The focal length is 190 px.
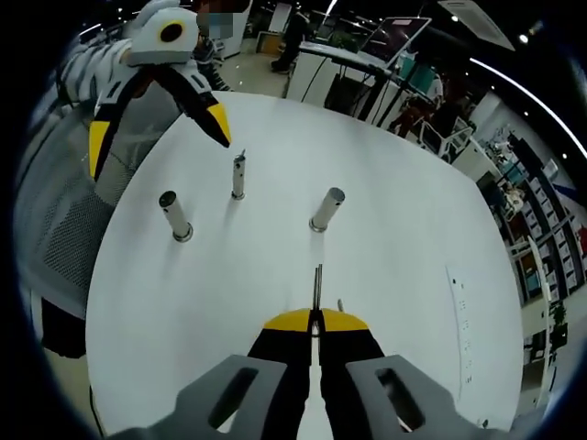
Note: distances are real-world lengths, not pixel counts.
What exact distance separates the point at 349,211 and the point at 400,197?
0.467 feet

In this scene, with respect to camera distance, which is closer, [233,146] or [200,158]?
[200,158]

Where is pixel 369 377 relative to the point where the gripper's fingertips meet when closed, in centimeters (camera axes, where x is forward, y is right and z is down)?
(-8.0, 1.6, -1.3)

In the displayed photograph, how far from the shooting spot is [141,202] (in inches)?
7.77

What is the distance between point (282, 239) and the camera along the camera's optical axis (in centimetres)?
23.5

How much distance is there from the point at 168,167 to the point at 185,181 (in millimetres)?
52

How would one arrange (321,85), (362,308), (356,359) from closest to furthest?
1. (356,359)
2. (362,308)
3. (321,85)

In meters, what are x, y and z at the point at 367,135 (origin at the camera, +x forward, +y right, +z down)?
(0.462, 0.164, -0.238)

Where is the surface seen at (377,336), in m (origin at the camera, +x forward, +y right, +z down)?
(0.200, 0.089, 0.139)

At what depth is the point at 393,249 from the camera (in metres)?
0.280

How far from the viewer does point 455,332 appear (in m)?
0.229

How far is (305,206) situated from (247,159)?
4.91 inches

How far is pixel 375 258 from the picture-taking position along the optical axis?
0.854 feet

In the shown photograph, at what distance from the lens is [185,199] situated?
0.222m

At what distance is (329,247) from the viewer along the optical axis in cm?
24.9

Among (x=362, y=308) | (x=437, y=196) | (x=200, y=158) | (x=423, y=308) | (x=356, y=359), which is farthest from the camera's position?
(x=437, y=196)

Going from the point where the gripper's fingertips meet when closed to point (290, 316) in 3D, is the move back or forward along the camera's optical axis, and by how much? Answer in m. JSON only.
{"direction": "back", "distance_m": 0.028}

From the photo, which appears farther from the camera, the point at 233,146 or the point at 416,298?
the point at 233,146

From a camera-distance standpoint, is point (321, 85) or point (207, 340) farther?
point (321, 85)

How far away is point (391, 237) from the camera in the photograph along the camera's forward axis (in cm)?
29.1

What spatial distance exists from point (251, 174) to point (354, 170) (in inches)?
7.52

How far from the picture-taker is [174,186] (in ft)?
0.743

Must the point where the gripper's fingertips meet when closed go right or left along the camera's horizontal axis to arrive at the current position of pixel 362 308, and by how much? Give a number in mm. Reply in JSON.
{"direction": "right", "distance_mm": 66}

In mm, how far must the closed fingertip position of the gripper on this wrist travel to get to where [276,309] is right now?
78

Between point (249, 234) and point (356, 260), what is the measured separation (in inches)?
5.54

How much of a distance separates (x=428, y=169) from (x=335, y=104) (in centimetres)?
205.6

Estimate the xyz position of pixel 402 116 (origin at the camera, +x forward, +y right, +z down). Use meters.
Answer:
(1.757, 1.088, -1.213)
